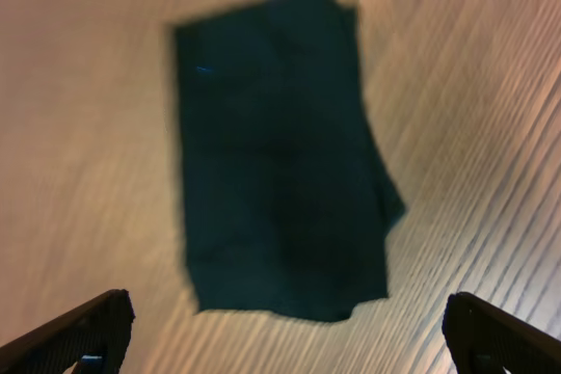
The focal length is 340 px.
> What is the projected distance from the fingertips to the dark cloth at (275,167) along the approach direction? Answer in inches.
About 5.9 inches
